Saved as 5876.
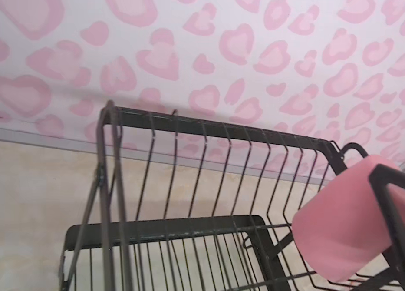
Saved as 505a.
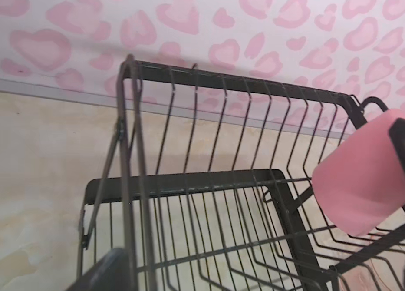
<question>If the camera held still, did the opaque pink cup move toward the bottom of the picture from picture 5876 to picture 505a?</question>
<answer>no</answer>
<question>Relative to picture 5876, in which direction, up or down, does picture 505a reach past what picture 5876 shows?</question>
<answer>down</answer>
